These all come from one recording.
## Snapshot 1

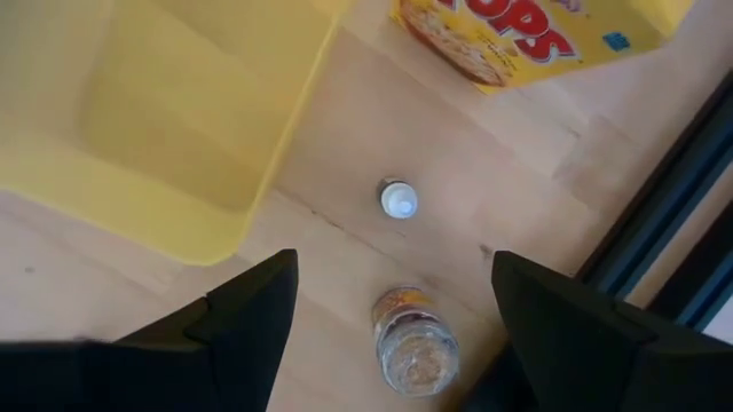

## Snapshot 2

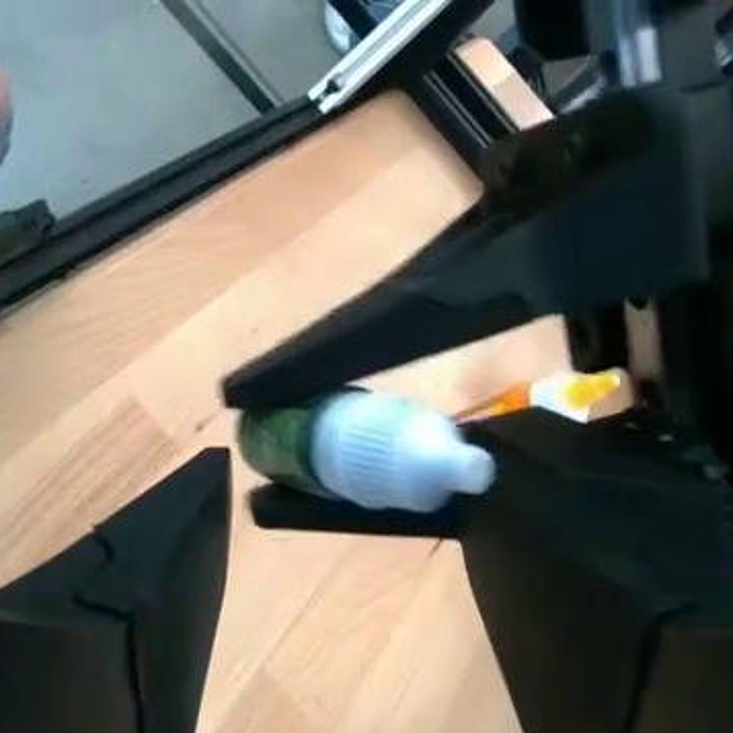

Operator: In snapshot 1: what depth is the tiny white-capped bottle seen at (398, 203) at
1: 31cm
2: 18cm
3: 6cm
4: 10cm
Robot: 2: 18cm
